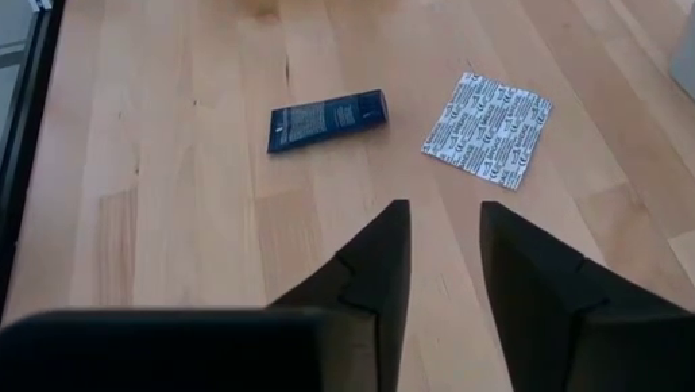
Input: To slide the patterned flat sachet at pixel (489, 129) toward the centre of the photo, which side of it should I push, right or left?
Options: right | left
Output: right
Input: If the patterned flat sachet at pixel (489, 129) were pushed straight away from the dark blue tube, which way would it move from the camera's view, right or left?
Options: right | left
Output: right
